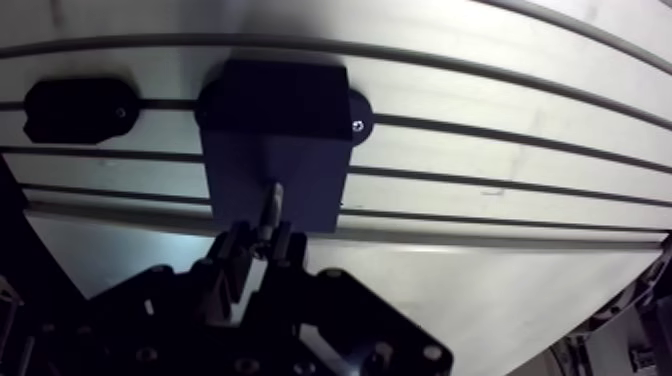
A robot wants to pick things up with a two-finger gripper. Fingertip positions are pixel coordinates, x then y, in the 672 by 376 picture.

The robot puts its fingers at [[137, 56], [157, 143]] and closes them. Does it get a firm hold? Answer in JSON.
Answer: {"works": false, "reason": "misses"}

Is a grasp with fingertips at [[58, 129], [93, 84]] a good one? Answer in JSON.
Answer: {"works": false, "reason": "slips"}

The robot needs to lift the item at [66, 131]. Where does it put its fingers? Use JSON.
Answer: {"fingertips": [[61, 63], [88, 147]]}

